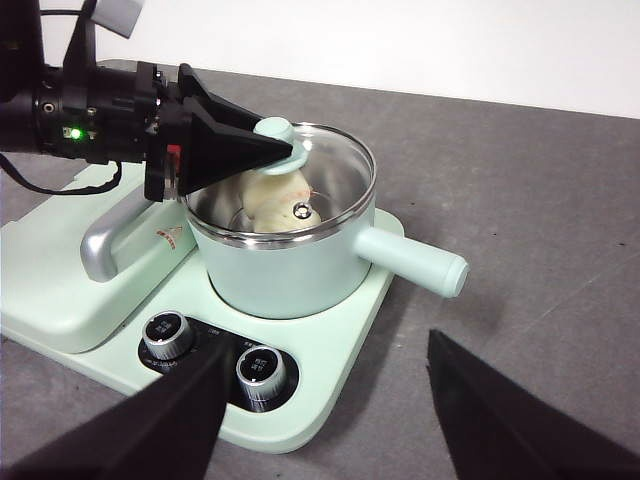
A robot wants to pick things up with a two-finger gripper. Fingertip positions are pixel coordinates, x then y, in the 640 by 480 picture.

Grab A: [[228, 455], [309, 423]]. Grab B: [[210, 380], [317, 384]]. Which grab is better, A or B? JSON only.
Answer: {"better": "B", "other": "misses"}

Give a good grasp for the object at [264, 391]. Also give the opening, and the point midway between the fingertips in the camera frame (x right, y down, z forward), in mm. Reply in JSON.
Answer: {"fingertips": [[223, 392], [300, 366]], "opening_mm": 56, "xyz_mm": [-47, 101, 323]}

